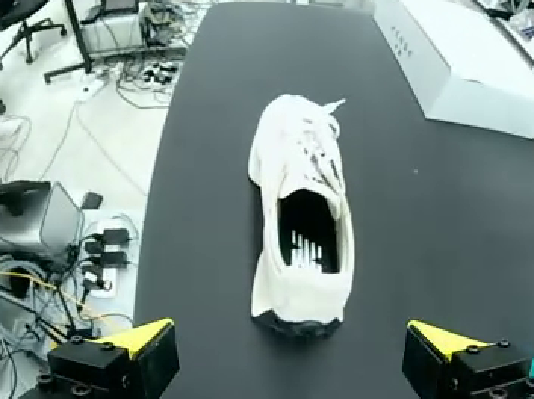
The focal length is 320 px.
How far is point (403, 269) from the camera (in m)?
0.35
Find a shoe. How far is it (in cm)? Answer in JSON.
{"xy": [295, 242], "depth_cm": 31.1}
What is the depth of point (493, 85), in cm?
41.4
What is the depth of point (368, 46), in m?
0.58
